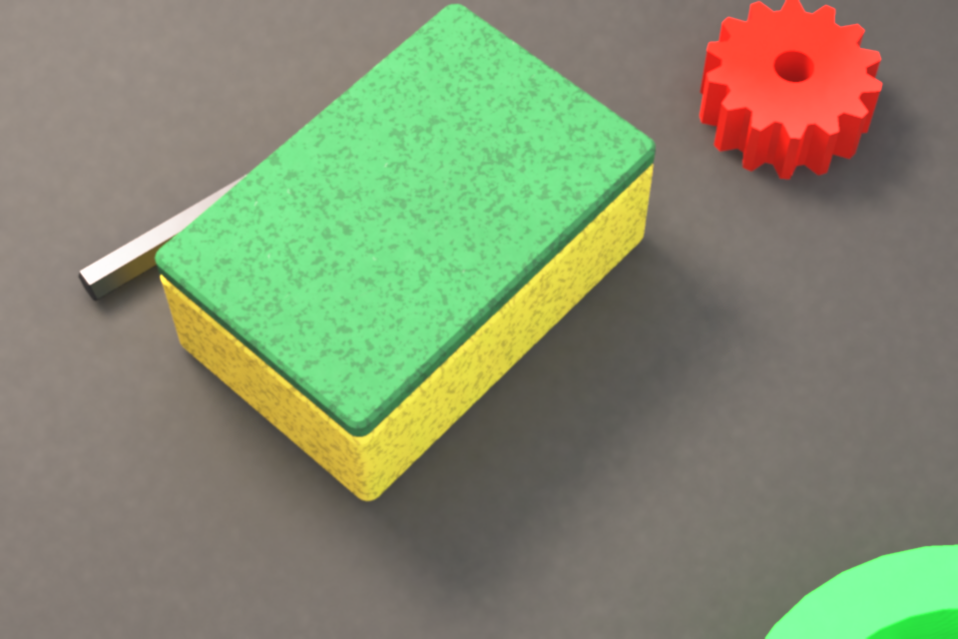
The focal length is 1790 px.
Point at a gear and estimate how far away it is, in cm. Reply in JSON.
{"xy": [789, 88], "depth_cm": 41.4}
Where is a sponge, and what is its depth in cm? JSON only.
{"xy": [408, 247], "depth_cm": 36.8}
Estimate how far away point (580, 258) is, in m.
0.386
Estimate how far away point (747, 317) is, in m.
0.402
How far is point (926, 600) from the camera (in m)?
0.343
